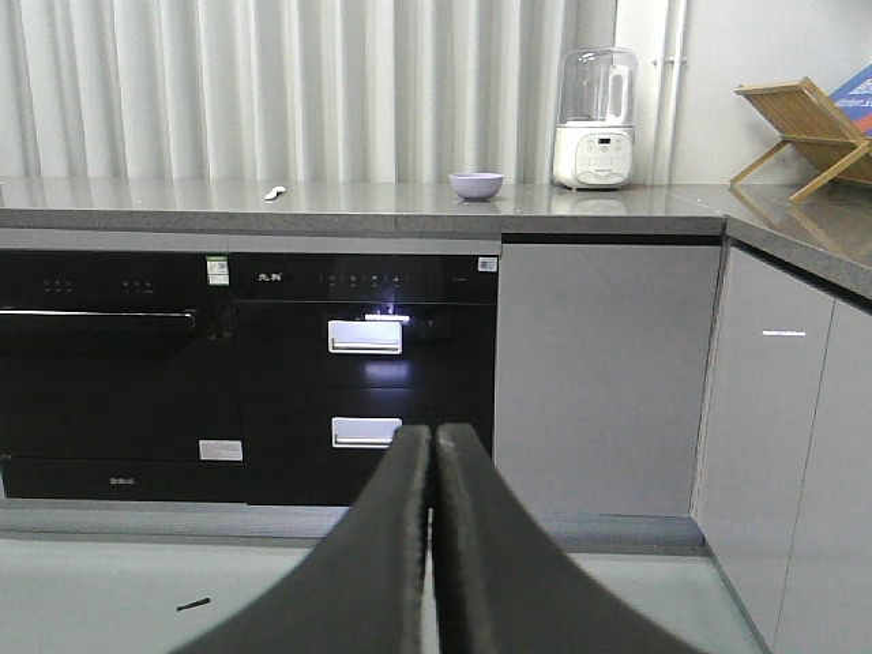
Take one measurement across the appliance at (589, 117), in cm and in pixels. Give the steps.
Physical span ≈ 21.8 cm
Opposite edges: (557, 117), (632, 119)
Apparent span = sqrt((632 - 557)^2 + (119 - 117)^2) = 75 px
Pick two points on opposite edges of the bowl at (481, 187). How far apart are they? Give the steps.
Physical span ≈ 11.6 cm
Opposite edges: (451, 187), (500, 187)
Apparent span = 500 - 451 = 49 px
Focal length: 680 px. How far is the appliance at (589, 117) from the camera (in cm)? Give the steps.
Distance = focal length * physical span / apparent span = 680 * 21.8 / 75 = 197.7 cm
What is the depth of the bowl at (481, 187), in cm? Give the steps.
Distance = focal length * physical span / apparent span = 680 * 11.6 / 49 = 161.0 cm
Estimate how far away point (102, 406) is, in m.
1.588
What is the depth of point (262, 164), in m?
2.052
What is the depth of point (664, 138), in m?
1.954
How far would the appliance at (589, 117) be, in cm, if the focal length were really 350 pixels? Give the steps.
Distance = focal length * physical span / apparent span = 350 * 21.8 / 75 = 101.7 cm
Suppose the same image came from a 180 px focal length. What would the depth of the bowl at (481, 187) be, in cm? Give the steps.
Distance = focal length * physical span / apparent span = 180 * 11.6 / 49 = 42.6 cm
